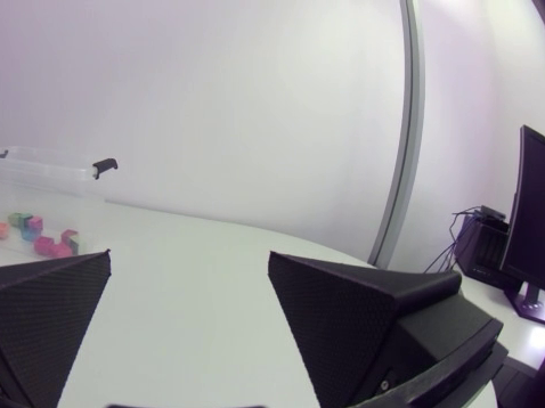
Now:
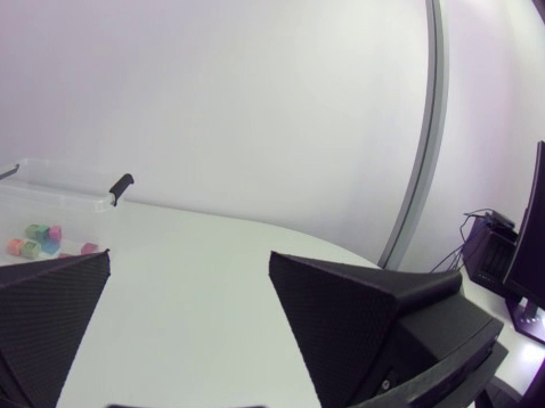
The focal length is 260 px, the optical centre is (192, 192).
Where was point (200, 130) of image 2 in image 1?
[184, 132]
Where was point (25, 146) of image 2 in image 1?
[15, 147]
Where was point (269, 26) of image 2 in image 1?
[251, 34]
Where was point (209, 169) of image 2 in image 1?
[193, 170]
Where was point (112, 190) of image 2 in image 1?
[95, 165]
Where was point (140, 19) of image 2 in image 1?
[131, 27]
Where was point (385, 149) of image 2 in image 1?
[368, 150]
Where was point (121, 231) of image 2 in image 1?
[104, 226]
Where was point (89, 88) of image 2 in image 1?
[79, 90]
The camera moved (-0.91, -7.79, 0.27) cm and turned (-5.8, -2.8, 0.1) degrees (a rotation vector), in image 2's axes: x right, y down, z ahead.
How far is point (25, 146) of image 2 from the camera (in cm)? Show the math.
Match in image 1: (15, 147)
Lens distortion: too large to triangulate
Estimated depth ≈ 79.5 cm
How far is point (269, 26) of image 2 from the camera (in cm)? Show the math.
Match in image 1: (251, 34)
Lens distortion: too large to triangulate
Estimated depth ≈ 61.6 cm
